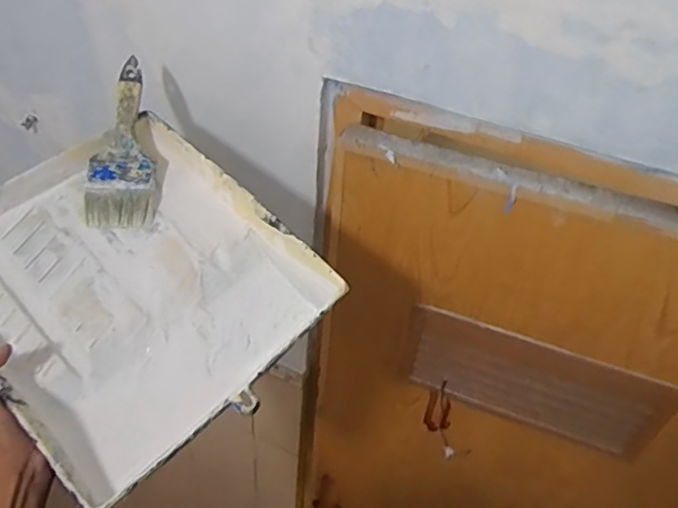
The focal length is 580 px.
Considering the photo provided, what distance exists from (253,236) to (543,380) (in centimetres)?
48.3

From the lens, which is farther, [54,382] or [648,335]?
[648,335]

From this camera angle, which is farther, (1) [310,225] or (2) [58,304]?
(1) [310,225]

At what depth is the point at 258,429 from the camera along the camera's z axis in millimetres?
2158

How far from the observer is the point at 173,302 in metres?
0.602

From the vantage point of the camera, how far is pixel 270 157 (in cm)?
80.6

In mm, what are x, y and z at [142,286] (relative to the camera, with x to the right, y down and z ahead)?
(-204, 34, 600)

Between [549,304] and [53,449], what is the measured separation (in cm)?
56.0

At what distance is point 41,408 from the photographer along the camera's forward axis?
1.662 feet

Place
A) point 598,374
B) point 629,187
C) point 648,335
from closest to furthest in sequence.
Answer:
point 629,187 < point 648,335 < point 598,374

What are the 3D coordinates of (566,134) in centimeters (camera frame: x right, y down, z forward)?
(23.2, -12.2, 59.5)

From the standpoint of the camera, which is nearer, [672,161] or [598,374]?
[672,161]

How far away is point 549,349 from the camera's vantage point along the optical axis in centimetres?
79.9

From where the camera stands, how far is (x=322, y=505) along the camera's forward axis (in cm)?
147.8

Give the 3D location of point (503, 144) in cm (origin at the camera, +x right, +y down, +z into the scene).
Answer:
(18.3, -12.3, 65.0)

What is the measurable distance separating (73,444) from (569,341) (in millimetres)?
597

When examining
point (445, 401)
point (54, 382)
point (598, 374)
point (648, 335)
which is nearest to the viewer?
point (54, 382)

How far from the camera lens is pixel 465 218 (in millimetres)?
703

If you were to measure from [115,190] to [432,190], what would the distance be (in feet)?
1.194

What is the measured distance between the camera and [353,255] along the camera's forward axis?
825 mm

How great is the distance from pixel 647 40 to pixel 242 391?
0.471 meters

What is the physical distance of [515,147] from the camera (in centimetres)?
64.7

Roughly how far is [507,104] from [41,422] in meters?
0.531
